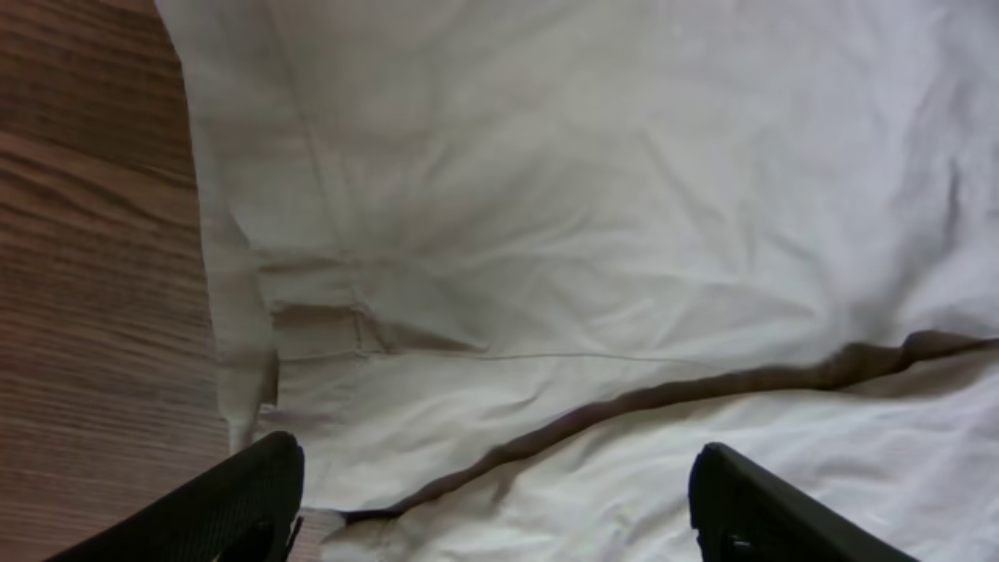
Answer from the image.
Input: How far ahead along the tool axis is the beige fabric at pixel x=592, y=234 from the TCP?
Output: 91mm.
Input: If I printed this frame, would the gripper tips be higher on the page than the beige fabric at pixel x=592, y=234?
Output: No.
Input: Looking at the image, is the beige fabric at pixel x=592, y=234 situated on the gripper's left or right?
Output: Right.
